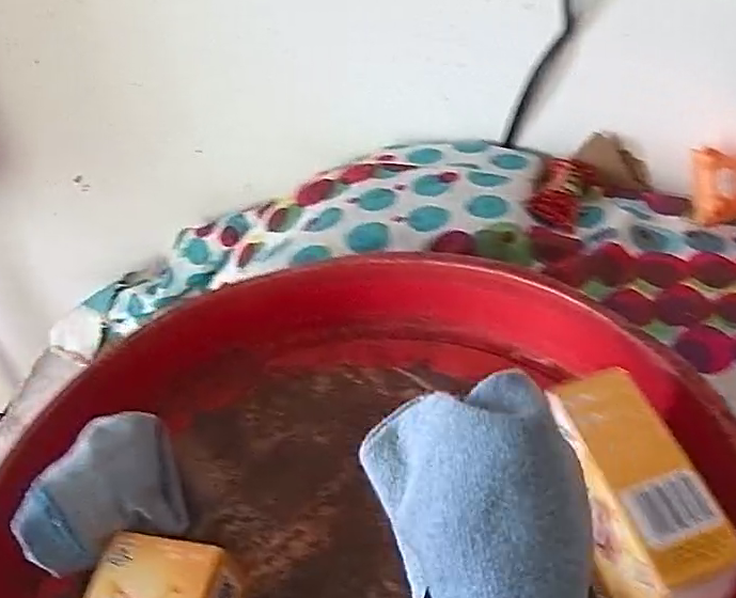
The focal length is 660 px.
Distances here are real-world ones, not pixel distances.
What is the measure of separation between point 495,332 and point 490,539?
22.7 centimetres

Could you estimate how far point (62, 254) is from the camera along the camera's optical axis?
0.743 m

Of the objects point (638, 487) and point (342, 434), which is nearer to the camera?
point (638, 487)

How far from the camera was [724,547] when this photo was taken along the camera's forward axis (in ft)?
0.518

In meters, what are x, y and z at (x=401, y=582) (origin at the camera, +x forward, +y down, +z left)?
(0.227, 0.104, -0.010)

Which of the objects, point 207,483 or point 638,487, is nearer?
point 638,487

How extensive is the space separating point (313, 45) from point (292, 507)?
331mm

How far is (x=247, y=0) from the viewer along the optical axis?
0.450 metres

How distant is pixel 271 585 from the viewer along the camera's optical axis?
23.7cm

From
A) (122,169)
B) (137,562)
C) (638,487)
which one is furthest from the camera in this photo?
(122,169)

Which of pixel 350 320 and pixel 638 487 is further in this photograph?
pixel 350 320

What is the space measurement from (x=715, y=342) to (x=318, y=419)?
0.645ft

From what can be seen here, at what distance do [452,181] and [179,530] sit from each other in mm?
258

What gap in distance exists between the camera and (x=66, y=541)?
0.724ft

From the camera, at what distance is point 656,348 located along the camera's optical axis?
246 mm

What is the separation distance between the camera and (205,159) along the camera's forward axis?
22.21 inches

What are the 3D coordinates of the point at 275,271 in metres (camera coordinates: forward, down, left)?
(0.338, -0.015, 0.048)

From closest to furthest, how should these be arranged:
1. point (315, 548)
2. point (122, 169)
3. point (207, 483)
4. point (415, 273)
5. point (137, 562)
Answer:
point (137, 562) < point (315, 548) < point (207, 483) < point (415, 273) < point (122, 169)

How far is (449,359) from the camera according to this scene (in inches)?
12.35

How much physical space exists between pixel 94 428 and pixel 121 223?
0.461m

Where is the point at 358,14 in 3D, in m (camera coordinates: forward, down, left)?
(0.426, -0.198, 0.015)

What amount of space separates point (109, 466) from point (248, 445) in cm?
7.5

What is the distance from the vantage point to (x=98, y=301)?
2.106ft
